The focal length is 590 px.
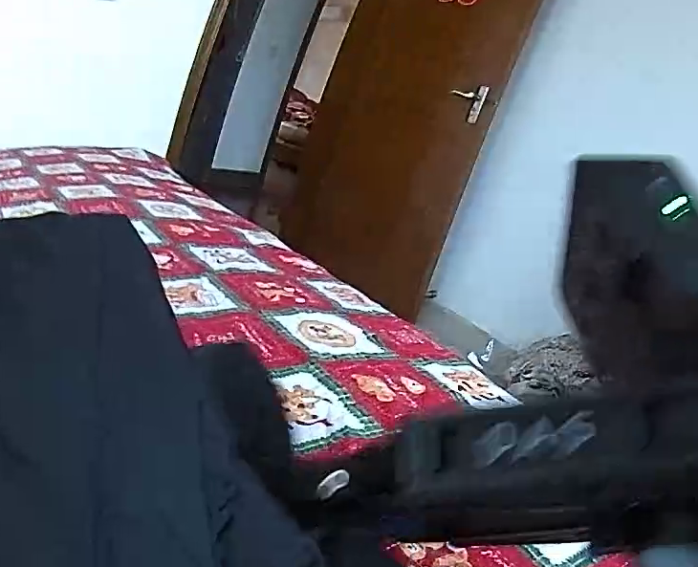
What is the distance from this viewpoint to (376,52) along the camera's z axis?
2.48 m

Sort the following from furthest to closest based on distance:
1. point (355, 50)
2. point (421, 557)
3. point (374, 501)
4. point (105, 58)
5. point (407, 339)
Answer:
point (355, 50) > point (105, 58) > point (407, 339) > point (421, 557) > point (374, 501)

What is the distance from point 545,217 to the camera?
6.528 ft

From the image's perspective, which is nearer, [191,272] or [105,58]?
[191,272]

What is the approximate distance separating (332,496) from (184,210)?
0.69m

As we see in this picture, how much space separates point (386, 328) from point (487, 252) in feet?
5.50

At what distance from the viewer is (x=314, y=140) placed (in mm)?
2772

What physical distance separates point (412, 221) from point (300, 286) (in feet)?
5.72

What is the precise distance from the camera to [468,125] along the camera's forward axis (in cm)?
211.8

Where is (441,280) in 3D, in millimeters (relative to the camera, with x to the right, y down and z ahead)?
(360, -13, 2324)

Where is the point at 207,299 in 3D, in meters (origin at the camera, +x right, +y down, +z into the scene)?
(-0.124, 0.009, 0.515)

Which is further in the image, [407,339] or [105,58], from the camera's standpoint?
[105,58]

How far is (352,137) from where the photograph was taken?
2.57m

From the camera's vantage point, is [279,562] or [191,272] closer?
[279,562]

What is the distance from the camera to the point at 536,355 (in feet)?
6.10

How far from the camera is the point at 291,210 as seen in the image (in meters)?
2.89

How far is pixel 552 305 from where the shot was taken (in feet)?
6.44

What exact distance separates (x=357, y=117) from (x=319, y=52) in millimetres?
1874

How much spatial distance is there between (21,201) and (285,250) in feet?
1.20

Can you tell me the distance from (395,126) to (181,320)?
2.06 metres

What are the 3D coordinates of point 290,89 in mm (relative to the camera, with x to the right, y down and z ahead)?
(-474, -1438, 4184)

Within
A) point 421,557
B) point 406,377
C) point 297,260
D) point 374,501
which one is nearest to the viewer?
point 374,501

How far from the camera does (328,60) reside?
408.7 cm
